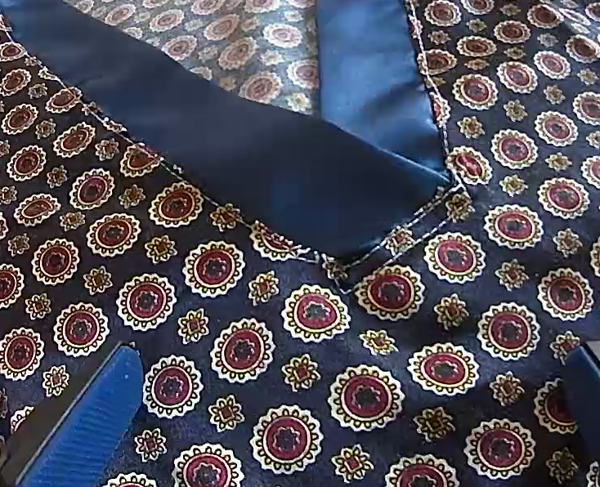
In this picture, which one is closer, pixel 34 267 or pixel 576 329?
pixel 576 329

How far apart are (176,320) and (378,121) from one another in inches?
3.18

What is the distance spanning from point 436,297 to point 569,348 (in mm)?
35

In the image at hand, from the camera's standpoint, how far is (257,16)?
0.18 metres

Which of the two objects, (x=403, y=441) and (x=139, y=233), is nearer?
(x=403, y=441)

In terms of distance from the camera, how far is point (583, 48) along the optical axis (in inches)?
6.29

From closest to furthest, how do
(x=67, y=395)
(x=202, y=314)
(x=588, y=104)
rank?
(x=67, y=395)
(x=202, y=314)
(x=588, y=104)

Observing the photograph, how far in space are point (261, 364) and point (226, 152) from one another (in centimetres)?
6.2

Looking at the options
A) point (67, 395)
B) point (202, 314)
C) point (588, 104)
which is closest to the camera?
point (67, 395)

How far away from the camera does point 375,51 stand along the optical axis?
0.542 ft

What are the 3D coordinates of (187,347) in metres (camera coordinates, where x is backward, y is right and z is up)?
(-0.115, -0.026, -0.024)

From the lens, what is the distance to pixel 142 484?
0.10m

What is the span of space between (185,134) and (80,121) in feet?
0.14

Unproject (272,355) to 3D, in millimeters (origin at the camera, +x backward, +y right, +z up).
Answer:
(-112, -6, -25)

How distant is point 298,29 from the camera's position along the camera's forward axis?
0.18 m

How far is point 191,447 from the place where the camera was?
0.335 feet

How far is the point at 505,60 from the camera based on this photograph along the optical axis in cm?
16.0

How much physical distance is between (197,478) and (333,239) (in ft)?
0.21

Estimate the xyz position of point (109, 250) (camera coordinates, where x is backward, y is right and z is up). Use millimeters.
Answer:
(-130, -52, -2)

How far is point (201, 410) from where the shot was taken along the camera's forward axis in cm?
10.6

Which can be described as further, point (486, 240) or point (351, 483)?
point (486, 240)

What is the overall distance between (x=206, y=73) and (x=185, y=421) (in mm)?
114

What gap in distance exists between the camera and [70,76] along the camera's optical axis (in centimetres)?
17.0
